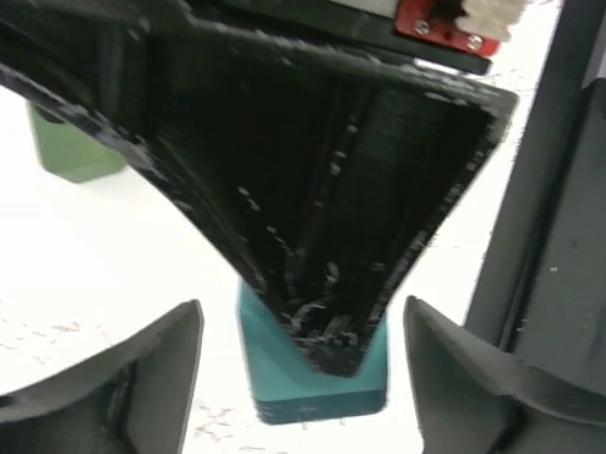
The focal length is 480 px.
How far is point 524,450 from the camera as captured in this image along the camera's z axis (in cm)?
6.4

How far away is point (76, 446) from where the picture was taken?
0.225 feet

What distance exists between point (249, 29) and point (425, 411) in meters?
0.098

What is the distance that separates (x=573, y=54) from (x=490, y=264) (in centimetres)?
15.5

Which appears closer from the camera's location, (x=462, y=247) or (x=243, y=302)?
(x=243, y=302)

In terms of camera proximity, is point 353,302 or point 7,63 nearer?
point 7,63

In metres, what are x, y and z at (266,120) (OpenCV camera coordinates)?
(-0.007, -0.019, 0.087)

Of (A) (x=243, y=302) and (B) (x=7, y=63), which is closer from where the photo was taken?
(B) (x=7, y=63)

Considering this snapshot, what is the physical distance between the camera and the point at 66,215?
12.77 inches

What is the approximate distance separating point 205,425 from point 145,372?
23.5cm

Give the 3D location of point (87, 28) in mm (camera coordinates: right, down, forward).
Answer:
(-30, -28, 69)

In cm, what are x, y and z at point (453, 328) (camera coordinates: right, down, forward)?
(3.6, 2.4, 11.3)

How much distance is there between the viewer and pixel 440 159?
0.280ft

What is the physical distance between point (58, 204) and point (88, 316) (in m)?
0.078

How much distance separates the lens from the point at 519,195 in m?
0.317

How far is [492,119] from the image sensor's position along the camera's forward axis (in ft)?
0.251

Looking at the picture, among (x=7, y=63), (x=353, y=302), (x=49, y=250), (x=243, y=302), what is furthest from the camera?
(x=49, y=250)

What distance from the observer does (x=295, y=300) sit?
0.110 m

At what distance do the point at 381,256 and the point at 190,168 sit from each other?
0.141 ft

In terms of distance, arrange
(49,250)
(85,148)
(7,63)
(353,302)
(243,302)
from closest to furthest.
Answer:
(7,63), (353,302), (243,302), (85,148), (49,250)

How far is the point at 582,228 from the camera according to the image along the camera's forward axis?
12.14 inches

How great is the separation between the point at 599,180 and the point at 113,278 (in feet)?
1.070

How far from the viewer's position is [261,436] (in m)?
0.305
